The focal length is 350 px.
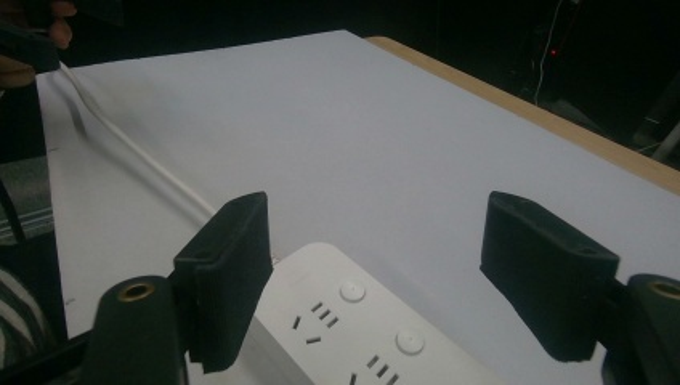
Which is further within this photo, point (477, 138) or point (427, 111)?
point (427, 111)

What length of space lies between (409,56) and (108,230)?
0.58 m

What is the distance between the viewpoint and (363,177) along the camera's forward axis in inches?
13.45

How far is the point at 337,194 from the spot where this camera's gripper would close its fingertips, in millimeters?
206

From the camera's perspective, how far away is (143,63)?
511 millimetres

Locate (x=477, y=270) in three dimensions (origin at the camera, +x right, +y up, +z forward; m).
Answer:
(0.104, -0.059, 0.264)

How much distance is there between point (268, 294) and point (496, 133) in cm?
34.6

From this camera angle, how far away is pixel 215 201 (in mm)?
300

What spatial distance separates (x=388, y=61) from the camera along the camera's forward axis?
1.944 feet

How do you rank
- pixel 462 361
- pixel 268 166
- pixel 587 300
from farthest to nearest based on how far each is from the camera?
pixel 268 166, pixel 462 361, pixel 587 300

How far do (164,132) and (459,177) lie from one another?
1.036 feet

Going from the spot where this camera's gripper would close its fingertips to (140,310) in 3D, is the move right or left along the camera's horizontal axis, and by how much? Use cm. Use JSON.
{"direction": "left", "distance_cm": 4.2}

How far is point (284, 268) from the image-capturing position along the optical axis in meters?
0.21

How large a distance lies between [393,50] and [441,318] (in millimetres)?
574

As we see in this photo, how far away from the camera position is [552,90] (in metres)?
1.95

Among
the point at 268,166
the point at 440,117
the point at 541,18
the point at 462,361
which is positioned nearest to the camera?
the point at 462,361

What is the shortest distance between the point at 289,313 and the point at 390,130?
27.7 cm

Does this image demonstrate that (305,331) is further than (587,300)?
Yes

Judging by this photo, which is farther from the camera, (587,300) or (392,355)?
(392,355)

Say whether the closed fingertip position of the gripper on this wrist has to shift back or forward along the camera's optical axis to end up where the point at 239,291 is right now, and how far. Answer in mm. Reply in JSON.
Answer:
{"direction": "back", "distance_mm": 38}

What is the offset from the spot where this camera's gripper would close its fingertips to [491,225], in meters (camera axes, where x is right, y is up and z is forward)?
(0.032, -0.002, -0.018)

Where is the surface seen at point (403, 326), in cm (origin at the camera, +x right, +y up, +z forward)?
(3.5, -7.3, 18.9)

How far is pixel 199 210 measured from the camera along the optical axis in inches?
11.37

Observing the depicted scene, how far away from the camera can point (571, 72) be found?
186.6 cm

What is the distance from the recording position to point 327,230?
284mm

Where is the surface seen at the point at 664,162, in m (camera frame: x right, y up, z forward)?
(1.332, 0.120, 1.418)
